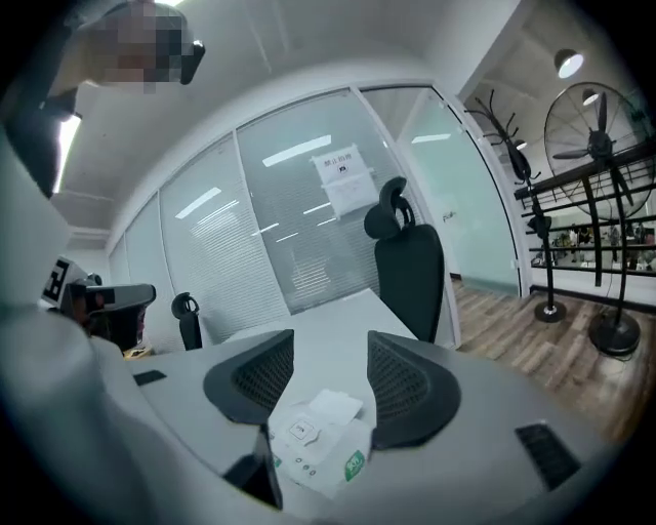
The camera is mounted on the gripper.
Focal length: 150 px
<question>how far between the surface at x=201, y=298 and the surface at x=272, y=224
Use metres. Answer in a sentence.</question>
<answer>The vector from the surface at x=201, y=298 to the surface at x=272, y=224 has a length of 0.873 metres.</answer>
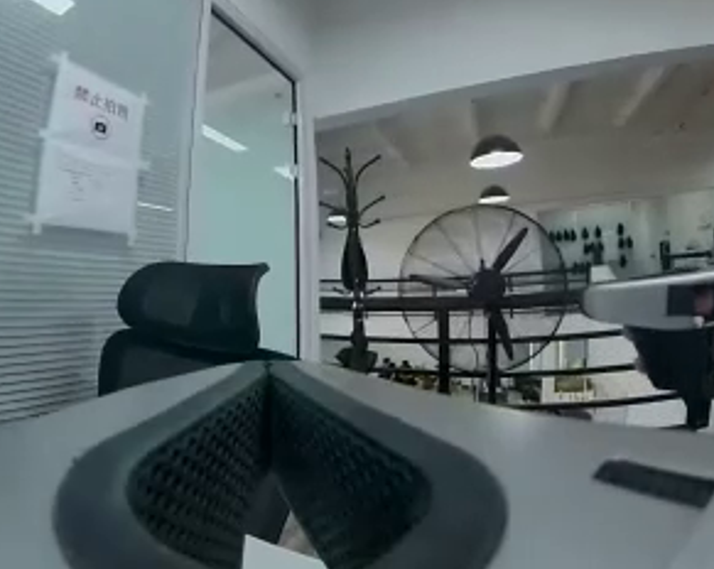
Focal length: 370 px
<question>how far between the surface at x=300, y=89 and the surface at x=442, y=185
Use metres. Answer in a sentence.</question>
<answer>The vector from the surface at x=300, y=89 to the surface at x=442, y=185 has a length of 3.420 metres.</answer>
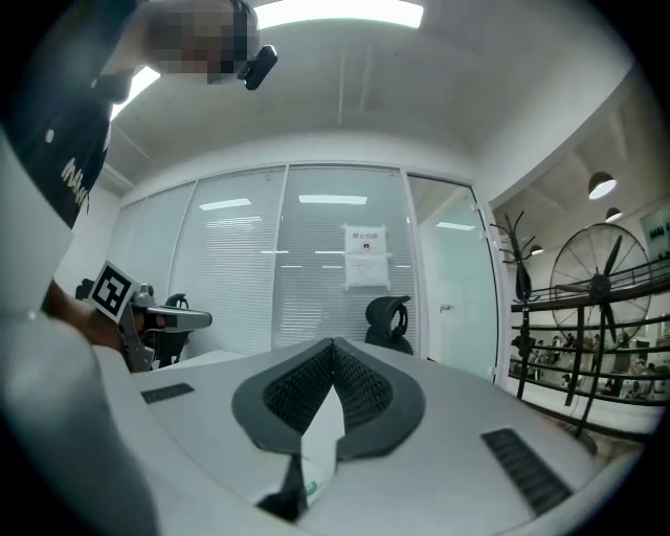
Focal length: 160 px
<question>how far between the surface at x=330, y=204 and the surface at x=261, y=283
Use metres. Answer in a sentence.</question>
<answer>The vector from the surface at x=330, y=204 to the surface at x=261, y=283 has a length of 0.797 metres.</answer>
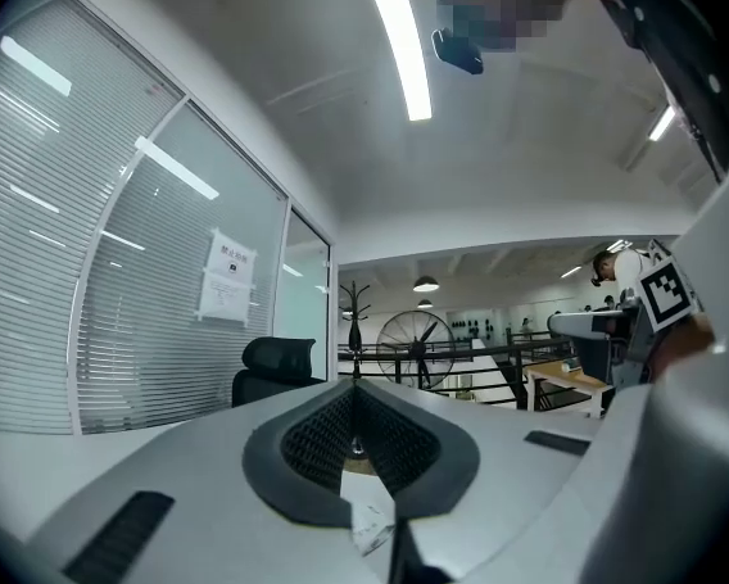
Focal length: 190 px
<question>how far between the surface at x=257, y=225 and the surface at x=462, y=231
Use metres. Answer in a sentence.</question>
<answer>The vector from the surface at x=257, y=225 to the surface at x=462, y=231 has a length of 2.128 metres.</answer>
